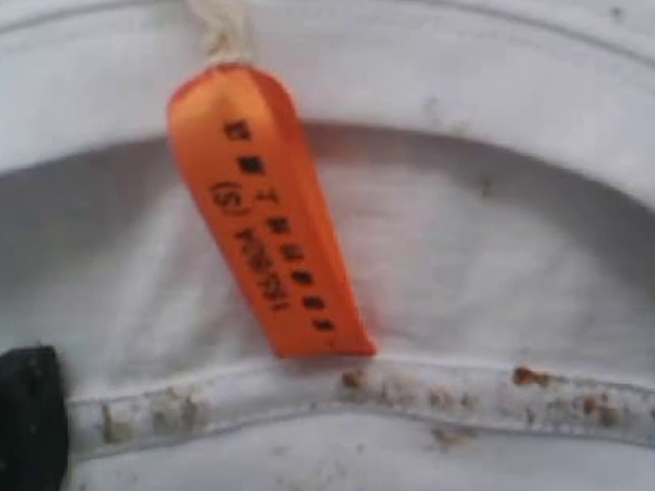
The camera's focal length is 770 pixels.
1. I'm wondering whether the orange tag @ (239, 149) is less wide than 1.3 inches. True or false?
True.
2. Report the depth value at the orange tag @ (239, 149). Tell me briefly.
Maybe 3.7 inches.
